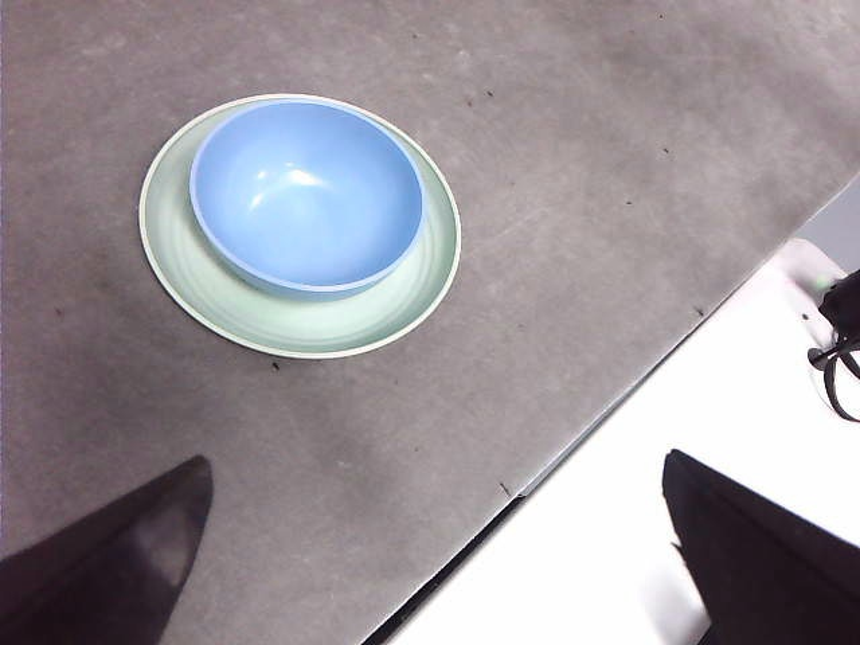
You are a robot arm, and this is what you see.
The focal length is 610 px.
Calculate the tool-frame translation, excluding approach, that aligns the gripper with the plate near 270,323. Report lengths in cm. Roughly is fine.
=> Go 11 cm left and 6 cm down.
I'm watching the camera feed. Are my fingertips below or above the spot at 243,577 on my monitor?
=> The fingertips appear above the spot at 243,577 in the image.
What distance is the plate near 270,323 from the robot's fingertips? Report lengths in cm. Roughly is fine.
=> 28 cm away.
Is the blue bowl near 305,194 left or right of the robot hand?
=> Easy: left.
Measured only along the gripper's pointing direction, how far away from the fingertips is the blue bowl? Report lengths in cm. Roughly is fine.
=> Around 32 cm to go.
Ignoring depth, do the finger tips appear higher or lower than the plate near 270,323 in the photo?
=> In the photo, the finger tips appear lower than the plate near 270,323.
